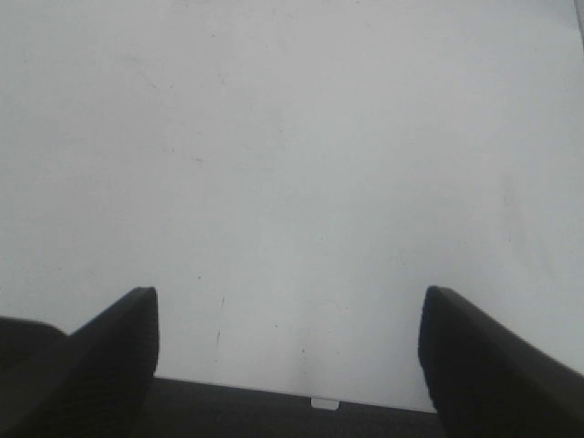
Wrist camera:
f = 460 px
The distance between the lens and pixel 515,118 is 43 cm.
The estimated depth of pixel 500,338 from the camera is 9 cm.
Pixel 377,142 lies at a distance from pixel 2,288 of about 31 cm.
